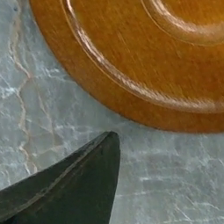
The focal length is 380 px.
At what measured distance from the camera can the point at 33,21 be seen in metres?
0.14

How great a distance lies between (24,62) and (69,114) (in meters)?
0.03

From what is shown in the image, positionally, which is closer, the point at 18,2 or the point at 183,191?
the point at 18,2

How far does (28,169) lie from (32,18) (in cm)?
6.7

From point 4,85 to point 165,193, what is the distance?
79 mm

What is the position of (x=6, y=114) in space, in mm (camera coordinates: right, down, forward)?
(-40, 1, 163)

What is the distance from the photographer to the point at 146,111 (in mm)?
138

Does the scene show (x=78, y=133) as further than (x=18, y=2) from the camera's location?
Yes

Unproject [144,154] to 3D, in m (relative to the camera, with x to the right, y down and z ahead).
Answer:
(0.014, 0.017, 0.161)

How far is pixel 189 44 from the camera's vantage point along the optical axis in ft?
0.41

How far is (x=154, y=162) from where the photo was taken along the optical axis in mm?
162

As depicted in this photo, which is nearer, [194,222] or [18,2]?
[18,2]

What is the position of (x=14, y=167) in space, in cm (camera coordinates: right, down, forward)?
(-3.9, 2.3, 17.6)

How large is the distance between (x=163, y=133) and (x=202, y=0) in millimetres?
57

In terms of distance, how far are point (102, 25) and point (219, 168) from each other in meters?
0.08

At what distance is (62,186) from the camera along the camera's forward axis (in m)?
0.10

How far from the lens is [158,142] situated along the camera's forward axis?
0.16 meters

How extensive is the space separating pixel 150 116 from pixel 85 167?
0.117 ft

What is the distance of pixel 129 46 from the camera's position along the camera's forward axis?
0.428 feet

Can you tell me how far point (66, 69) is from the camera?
0.447ft

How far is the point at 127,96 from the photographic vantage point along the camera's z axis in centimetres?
13.6
